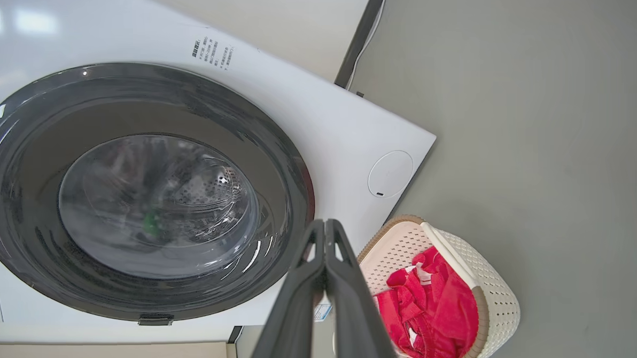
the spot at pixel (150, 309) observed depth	0.481 metres
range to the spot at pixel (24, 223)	0.344 metres
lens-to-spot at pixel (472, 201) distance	0.436 metres
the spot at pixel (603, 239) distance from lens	0.276 metres
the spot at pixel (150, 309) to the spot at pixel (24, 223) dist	0.247 metres
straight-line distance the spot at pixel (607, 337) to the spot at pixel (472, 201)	0.235 metres
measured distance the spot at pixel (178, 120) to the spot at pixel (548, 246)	0.504 metres
